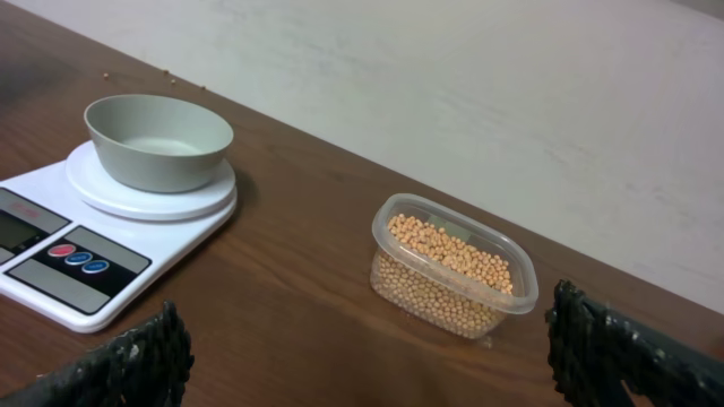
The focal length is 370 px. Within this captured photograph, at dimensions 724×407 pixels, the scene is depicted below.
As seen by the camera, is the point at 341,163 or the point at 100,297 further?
the point at 341,163

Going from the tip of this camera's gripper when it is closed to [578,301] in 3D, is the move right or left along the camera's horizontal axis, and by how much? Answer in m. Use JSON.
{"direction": "right", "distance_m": 0.049}

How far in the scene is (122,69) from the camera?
603 millimetres

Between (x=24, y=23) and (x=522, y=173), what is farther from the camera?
(x=24, y=23)

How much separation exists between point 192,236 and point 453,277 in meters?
0.22

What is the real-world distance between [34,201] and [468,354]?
1.260 feet

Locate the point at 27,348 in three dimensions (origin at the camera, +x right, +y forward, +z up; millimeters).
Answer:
(-198, 218, -88)

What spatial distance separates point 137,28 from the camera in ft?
2.09

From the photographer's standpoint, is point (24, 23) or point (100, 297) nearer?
point (100, 297)

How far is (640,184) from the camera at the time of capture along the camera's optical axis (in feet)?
1.79

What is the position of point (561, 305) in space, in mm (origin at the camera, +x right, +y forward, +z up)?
(48, 86, -24)

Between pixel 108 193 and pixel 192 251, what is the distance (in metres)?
0.08

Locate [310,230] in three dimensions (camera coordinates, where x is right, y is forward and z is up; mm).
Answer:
(-54, 412, -32)

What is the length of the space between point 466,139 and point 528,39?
16.1cm

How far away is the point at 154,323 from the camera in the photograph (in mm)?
85

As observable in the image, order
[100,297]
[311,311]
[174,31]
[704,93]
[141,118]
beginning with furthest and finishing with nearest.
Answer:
[174,31] → [704,93] → [141,118] → [311,311] → [100,297]

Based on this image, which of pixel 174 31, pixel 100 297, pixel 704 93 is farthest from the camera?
pixel 174 31

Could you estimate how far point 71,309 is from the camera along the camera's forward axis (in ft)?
0.76

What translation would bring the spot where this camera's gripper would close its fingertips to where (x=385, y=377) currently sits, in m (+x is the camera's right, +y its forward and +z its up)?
(0.021, 0.191, -0.102)

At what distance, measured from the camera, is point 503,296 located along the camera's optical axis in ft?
0.99

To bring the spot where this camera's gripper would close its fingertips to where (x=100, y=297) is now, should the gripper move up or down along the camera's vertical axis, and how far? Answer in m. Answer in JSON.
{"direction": "down", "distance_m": 0.029}

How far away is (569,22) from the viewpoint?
0.48 meters

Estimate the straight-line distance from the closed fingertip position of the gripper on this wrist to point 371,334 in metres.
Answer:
0.24

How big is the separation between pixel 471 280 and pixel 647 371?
247 mm

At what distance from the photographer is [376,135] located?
2.008ft

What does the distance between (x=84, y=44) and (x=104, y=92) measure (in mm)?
202

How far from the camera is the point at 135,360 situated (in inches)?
3.04
